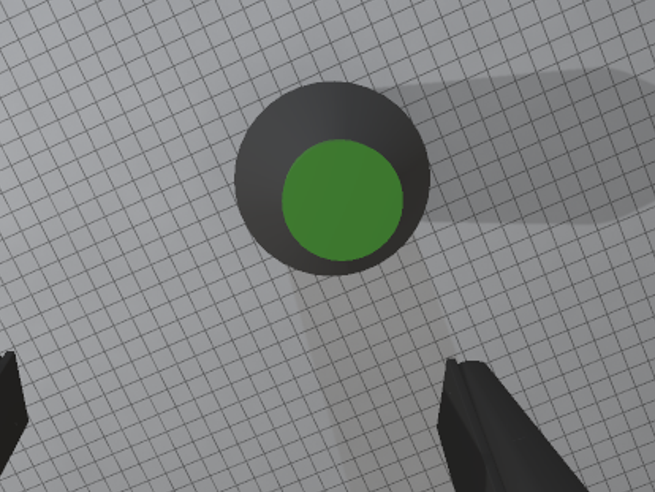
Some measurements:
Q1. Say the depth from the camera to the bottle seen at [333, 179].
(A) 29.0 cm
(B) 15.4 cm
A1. B

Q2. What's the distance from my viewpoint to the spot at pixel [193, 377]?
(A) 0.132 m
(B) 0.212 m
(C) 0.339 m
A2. C

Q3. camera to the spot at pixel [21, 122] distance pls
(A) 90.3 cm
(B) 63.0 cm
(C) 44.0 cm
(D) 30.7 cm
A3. D

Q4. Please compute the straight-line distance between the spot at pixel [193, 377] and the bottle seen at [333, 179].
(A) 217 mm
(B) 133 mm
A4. A

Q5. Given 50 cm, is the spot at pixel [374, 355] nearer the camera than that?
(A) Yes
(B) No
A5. A

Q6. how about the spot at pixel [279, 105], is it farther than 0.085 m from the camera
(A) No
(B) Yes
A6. B

